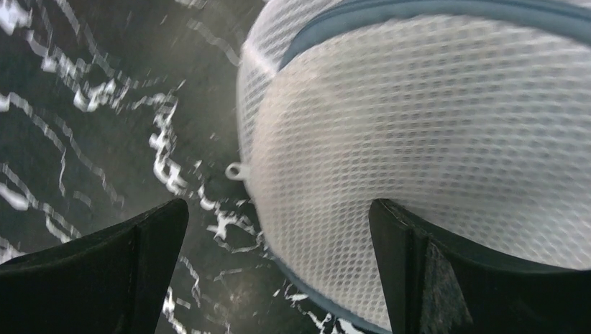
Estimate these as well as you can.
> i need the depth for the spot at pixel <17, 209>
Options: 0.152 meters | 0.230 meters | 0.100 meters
0.230 meters
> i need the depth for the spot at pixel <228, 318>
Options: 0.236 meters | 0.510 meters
0.236 meters
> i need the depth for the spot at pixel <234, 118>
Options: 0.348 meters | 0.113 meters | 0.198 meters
0.198 meters
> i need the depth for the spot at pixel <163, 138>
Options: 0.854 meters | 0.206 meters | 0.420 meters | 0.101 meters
0.206 meters
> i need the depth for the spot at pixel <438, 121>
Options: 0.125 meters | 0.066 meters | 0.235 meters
0.125 meters
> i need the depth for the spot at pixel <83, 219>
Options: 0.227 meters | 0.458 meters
0.227 meters
